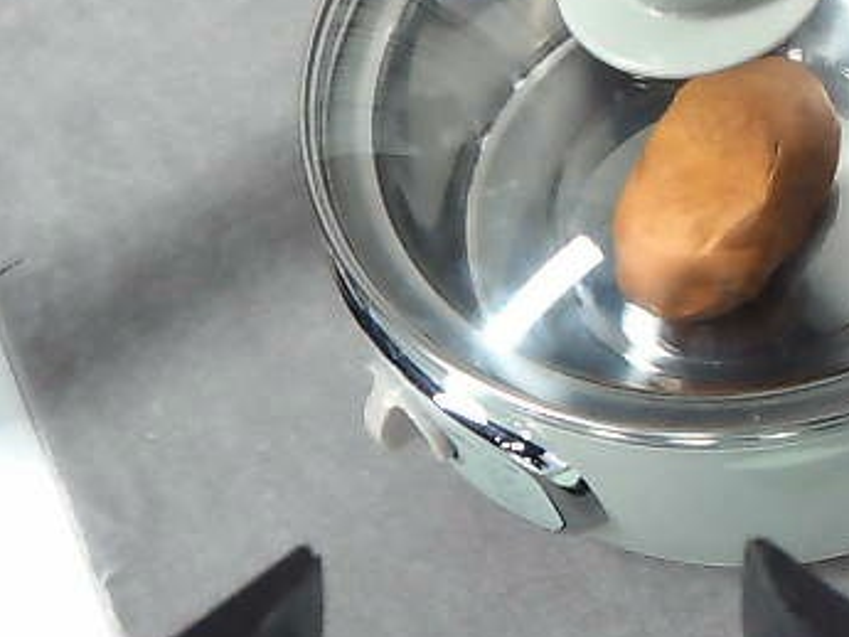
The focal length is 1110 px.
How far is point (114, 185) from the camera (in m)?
0.520
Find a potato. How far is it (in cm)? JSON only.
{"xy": [734, 175], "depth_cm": 32.9}
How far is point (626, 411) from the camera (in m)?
0.273
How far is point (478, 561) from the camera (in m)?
0.403
